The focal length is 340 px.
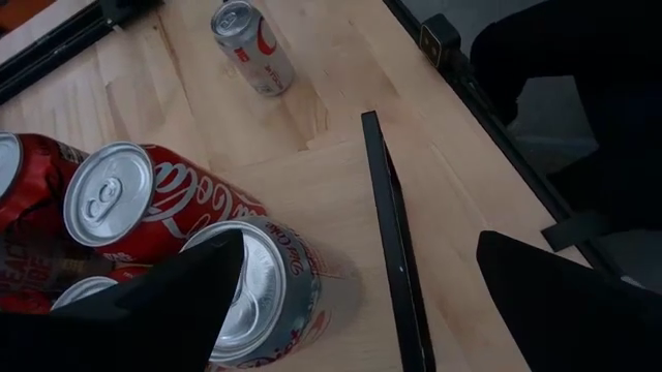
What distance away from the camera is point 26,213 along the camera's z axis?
194 mm

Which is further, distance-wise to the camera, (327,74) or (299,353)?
(327,74)

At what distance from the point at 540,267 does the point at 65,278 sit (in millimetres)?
312

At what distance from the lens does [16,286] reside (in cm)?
22.2

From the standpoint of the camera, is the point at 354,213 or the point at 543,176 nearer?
the point at 354,213

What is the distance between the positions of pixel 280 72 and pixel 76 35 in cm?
48.5

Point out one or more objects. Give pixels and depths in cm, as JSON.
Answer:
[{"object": "silver can", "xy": [271, 295], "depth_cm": 12.6}, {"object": "thin dark bar", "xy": [393, 227], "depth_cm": 21.1}]

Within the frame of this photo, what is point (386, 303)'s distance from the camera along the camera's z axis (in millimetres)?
230

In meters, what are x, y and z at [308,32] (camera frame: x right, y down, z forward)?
(-0.037, -0.237, 0.505)

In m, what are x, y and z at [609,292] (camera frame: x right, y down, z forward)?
(0.054, 0.021, 0.065)

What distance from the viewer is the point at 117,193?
6.29 inches

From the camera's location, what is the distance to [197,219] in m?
0.174

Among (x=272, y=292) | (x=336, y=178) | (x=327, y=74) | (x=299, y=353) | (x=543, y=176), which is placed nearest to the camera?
(x=272, y=292)

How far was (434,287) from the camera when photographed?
358 mm

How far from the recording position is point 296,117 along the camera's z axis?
467mm

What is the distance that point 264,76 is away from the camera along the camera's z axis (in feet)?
1.476

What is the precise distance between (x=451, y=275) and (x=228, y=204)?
0.856 ft

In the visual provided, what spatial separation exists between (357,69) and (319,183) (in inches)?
10.08
